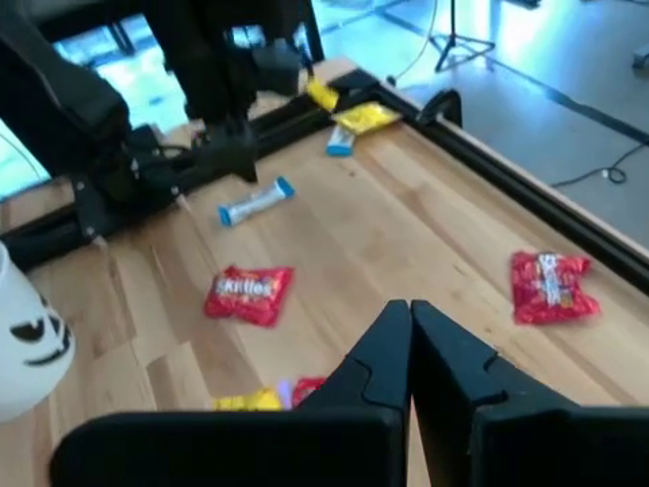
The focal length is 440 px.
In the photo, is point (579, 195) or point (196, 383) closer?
point (196, 383)

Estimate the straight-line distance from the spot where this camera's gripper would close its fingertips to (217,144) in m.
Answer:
0.325

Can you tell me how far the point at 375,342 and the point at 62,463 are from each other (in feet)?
0.167

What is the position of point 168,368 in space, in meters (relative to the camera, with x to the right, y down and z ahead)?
(-0.143, 0.116, 0.423)

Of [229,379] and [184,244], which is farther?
[184,244]

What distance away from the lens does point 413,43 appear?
2.594 metres

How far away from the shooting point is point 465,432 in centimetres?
6.1

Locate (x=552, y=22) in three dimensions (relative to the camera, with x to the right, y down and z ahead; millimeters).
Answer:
(1352, -1316, 2459)

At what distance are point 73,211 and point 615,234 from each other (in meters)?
0.632

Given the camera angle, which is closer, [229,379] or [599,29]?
[229,379]

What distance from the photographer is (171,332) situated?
45.2 cm

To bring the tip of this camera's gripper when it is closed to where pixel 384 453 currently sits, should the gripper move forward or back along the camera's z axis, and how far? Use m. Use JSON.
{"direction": "back", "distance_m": 0.073}

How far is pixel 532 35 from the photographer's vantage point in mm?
2403

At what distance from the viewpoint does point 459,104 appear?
58.6 cm

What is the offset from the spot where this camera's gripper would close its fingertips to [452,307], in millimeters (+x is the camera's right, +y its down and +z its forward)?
(96, 40, 287)

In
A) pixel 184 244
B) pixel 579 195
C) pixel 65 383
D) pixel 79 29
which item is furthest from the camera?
pixel 579 195

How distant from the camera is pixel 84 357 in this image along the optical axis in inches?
17.92

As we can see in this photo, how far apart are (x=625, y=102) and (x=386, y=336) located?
2307 millimetres

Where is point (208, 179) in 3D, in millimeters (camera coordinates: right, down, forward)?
(-152, -86, 604)

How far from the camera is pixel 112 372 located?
1.430 ft

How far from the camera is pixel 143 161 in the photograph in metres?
0.599

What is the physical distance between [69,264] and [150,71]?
9.405ft

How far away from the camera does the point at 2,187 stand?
7.718 feet

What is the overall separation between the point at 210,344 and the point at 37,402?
164 mm

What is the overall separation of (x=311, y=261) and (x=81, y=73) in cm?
31.3

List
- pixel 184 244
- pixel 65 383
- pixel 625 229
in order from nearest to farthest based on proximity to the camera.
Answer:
pixel 65 383 → pixel 184 244 → pixel 625 229

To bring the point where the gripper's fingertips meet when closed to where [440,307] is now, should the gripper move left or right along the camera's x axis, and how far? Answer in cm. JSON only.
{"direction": "right", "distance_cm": 8.5}
